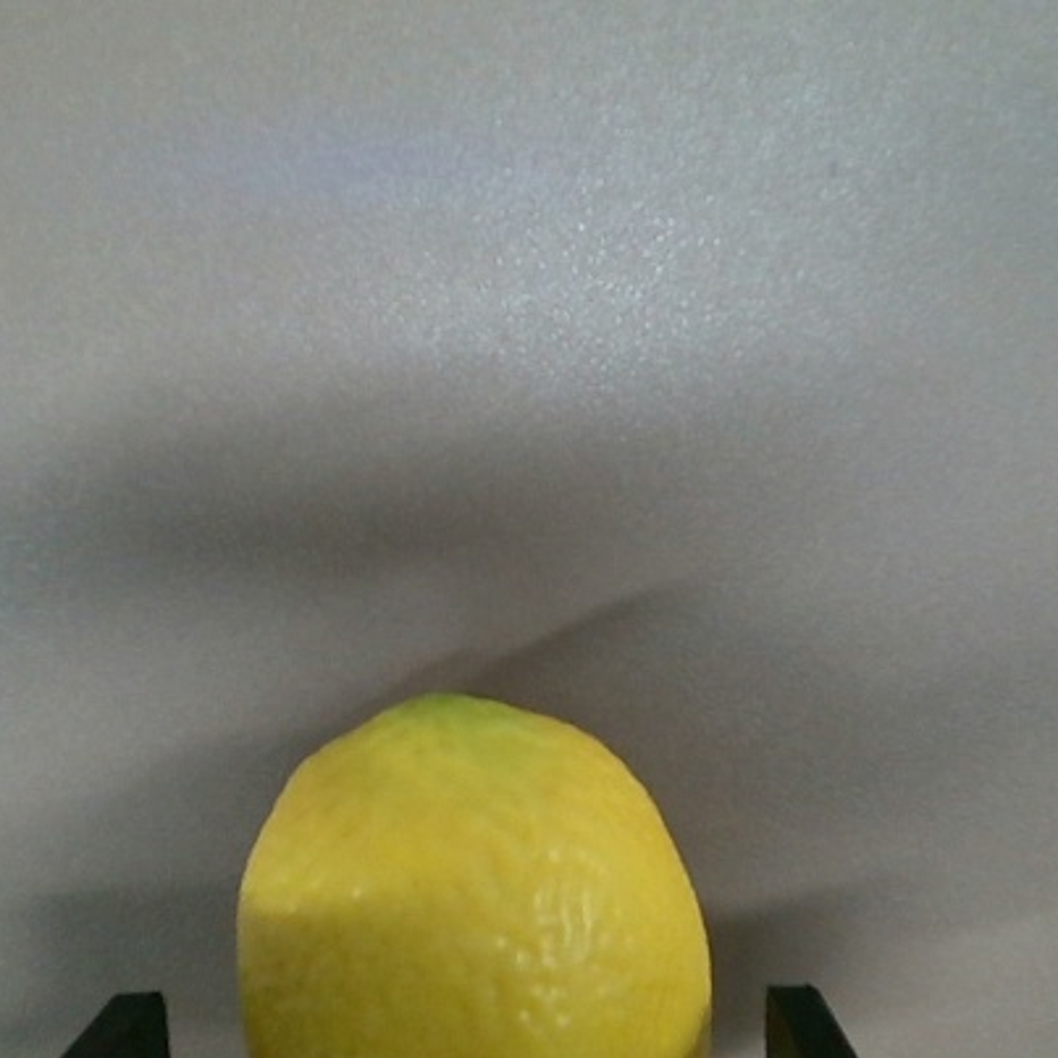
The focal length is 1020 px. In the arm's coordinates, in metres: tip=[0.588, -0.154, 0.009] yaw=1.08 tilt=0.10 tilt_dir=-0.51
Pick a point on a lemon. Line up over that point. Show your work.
Lemon: at (473, 959)
Where the gripper would land: (470, 1003)
Offset right in the image ≈ 0.002 m
Offset up in the image ≈ 0.027 m
Image right, in the arm's axes = (cos(yaw), sin(yaw)) = (cos(1.08), sin(1.08)) = (0.471, 0.882)
Image up, in the arm's axes = (-sin(yaw), cos(yaw)) = (-0.882, 0.471)
Move = offset right · image right + offset up · image up = 0.002 · (0.471, 0.882) + 0.027 · (-0.882, 0.471) = (-0.023, 0.014) m
New position = tip + move = (0.588, -0.154) + (-0.023, 0.014) = (0.565, -0.140) m
Distance to move = √((-0.023)² + 0.014²) = 0.027 m
Already lined up (within 0.02 m)? 0.027 ≥ 0.02, so no
